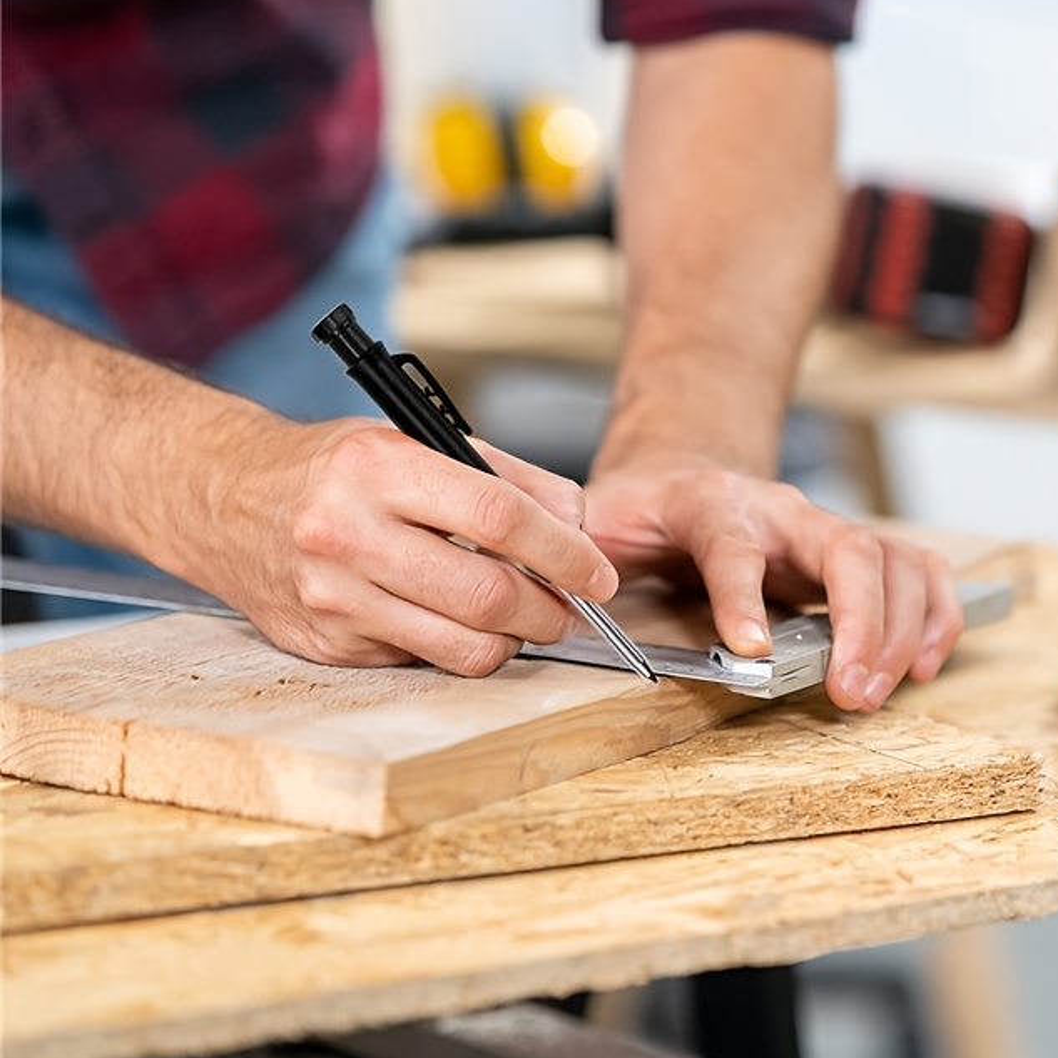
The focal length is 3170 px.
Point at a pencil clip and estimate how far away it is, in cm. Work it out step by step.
Position in the image: (432, 391)
Opposite edges: (398, 353), (470, 435)
Apparent span = sqrt((470 - 398)**2 + (435 - 353)**2) = 109 px
Physical span ~ 3.3 cm
Depth = focal length * physical span / apparent span = 3170 * 3.3 / 109 = 96.0 cm
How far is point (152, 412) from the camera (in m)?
1.011
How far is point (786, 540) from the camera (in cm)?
104.6
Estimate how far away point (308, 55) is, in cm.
140.4
